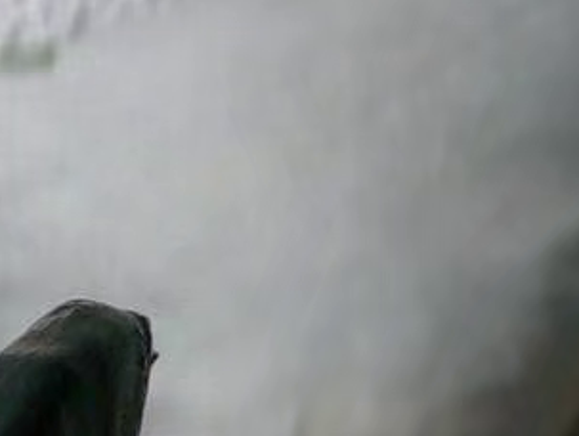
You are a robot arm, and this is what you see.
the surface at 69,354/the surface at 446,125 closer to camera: The surface at 69,354.
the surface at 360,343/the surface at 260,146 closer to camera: The surface at 360,343.
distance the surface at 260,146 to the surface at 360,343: 9.0 centimeters.
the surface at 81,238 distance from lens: 28.7 centimeters.
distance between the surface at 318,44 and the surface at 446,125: 6.8 centimeters.
